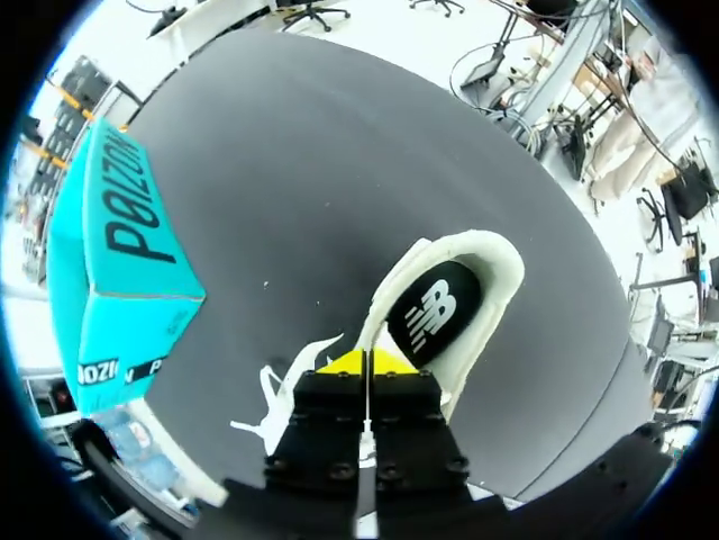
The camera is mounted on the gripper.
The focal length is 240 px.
what is distance of the spot at (488, 347) to the camera
Answer in a sentence.
I'd estimate 217 mm.

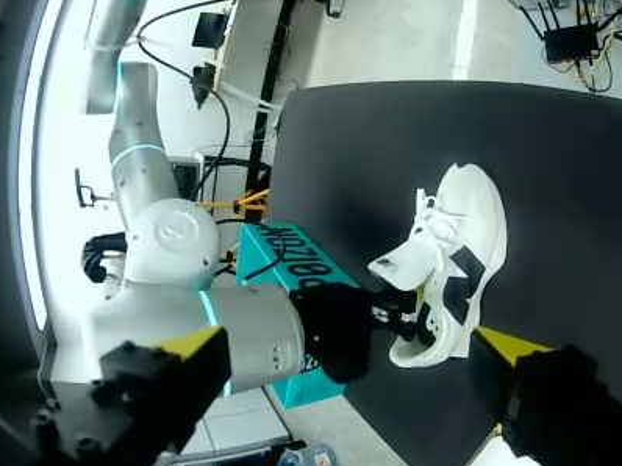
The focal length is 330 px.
what is distance of the spot at (183, 100) to the camera
Answer in a sentence.
I'd estimate 2810 mm.

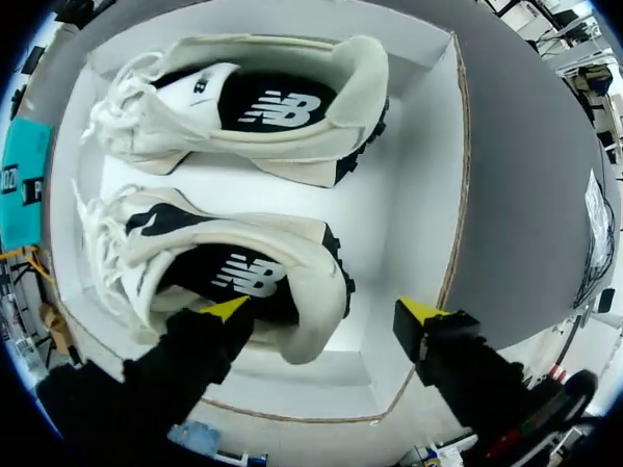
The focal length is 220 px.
what is distance of the white shoebox at (420, 187) to the camera
Answer in a sentence.
I'd estimate 143 mm.

